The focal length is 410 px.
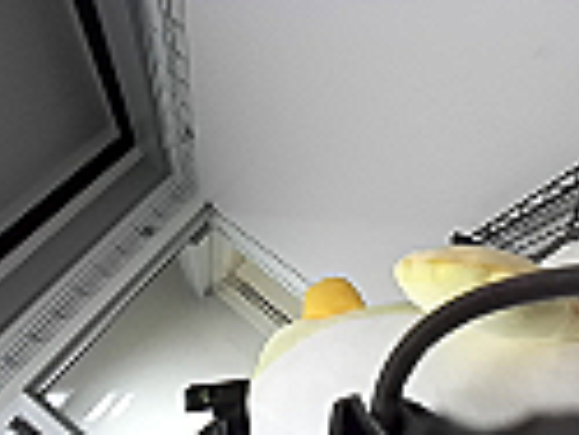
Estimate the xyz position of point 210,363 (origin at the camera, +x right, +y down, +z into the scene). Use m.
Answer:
(-0.533, 0.995, 2.773)

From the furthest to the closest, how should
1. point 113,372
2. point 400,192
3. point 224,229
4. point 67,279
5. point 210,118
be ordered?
point 113,372, point 224,229, point 67,279, point 210,118, point 400,192

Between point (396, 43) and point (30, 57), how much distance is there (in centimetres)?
111.1

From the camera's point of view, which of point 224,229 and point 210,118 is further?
point 224,229

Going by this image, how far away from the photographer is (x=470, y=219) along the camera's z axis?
79.1 centimetres

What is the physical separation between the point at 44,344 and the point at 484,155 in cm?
141.1

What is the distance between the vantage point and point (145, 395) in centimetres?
262.5

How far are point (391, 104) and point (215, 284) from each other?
232.8 centimetres

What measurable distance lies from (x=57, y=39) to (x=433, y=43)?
115.9 centimetres

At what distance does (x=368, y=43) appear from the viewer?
63.5cm

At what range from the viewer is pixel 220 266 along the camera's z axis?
2541 mm

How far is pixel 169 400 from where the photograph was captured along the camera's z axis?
8.673 feet

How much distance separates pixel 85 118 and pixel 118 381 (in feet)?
5.983

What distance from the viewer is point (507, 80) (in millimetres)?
535

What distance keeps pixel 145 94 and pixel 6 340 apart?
0.889m

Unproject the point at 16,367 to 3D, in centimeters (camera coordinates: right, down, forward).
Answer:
(-85.5, 47.3, 129.8)

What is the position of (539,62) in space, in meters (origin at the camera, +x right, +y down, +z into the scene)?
(0.313, -0.194, 0.491)

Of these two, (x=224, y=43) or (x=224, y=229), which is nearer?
(x=224, y=43)

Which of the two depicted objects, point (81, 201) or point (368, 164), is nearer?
point (368, 164)

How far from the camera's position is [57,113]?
1.398 m

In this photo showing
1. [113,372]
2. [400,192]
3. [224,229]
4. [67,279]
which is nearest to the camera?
[400,192]

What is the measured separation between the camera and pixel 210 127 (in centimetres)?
116.8

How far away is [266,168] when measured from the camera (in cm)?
115.2
